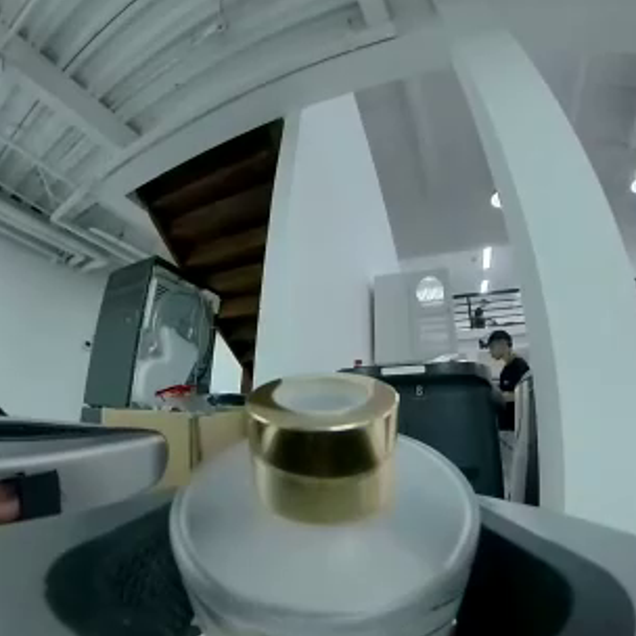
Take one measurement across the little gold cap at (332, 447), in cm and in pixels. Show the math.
Real size ≈ 2.9 cm
Edges: (250, 447), (396, 447)
Apparent size = 396 − 250 = 146 px
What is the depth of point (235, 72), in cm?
136.1
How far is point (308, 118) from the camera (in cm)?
146.4
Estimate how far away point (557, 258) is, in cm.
57.9
